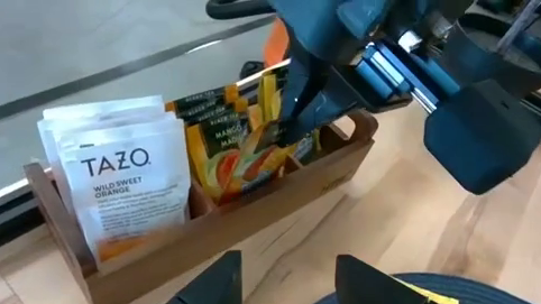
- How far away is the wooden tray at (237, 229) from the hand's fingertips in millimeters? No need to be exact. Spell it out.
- One hundred forty-seven millimetres
